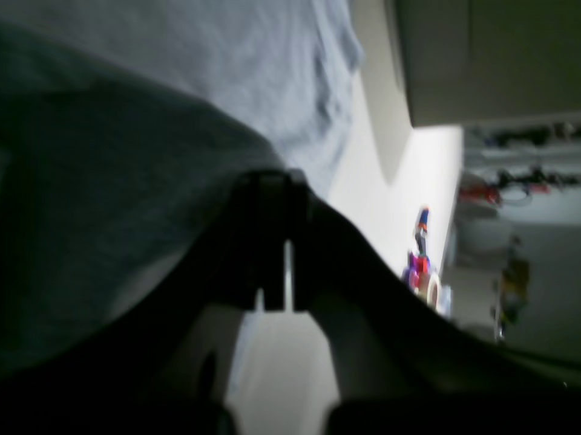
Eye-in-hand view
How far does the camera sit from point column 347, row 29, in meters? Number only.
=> 0.4
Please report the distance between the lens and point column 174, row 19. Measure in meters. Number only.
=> 0.2
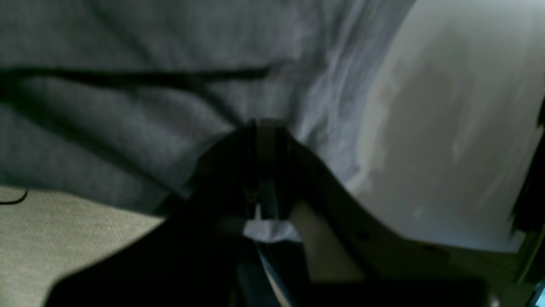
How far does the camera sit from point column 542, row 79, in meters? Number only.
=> 0.3
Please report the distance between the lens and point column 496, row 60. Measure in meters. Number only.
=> 0.2
